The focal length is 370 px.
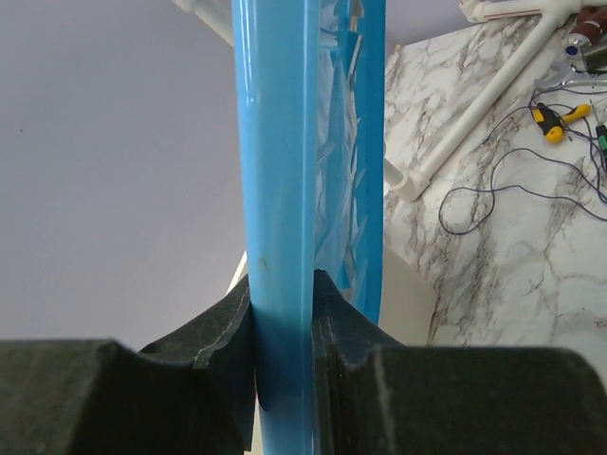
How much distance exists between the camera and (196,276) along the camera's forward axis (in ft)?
2.47

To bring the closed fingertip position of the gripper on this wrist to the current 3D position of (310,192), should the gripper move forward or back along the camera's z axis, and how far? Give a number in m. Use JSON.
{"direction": "back", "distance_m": 0.059}

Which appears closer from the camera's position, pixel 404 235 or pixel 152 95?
pixel 404 235

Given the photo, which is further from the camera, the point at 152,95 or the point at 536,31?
the point at 152,95

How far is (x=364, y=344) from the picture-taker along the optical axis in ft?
0.25

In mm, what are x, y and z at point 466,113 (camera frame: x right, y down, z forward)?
(251, -186, 579)

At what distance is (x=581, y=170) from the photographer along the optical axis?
43.3 cm

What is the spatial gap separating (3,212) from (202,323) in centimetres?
63.8

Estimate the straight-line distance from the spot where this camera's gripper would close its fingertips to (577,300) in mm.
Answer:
364

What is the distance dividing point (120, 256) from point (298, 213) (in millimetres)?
668

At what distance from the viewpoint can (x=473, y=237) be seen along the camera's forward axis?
0.49m

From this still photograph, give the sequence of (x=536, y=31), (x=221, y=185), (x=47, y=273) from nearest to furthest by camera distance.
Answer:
1. (x=536, y=31)
2. (x=47, y=273)
3. (x=221, y=185)

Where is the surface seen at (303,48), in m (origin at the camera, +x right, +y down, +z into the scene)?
(0.000, -0.038, 0.077)

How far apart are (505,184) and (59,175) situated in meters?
0.67

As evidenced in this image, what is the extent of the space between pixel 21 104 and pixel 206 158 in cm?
29.0

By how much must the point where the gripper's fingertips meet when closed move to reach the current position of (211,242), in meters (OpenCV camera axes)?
(-0.185, 0.002, 0.606)

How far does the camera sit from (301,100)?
82 mm

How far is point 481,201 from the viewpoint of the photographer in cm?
51.1

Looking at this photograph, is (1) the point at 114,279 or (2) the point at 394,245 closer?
(2) the point at 394,245

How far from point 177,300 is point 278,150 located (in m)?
0.72

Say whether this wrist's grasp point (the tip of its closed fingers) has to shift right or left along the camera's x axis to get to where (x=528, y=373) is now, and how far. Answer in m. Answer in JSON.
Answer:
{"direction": "right", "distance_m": 0.026}

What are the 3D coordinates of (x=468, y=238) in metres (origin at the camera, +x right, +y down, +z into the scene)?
(0.218, 0.009, 0.499)

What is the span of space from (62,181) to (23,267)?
152 mm

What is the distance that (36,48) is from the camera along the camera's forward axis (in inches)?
21.37

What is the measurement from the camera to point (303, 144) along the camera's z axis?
86 millimetres

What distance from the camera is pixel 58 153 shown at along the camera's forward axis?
581 mm

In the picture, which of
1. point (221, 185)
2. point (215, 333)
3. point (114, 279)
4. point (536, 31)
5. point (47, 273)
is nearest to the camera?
point (215, 333)
